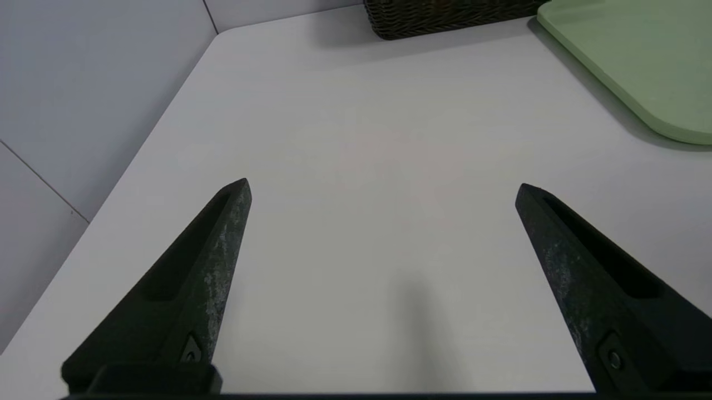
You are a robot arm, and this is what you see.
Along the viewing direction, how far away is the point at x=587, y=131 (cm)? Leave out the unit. 26.0
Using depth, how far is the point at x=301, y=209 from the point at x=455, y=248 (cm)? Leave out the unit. 10.9
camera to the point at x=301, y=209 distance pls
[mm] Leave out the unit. 254
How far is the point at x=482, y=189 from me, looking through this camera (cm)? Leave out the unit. 23.8
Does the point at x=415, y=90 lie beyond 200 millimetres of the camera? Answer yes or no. yes
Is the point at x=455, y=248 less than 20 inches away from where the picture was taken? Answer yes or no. yes
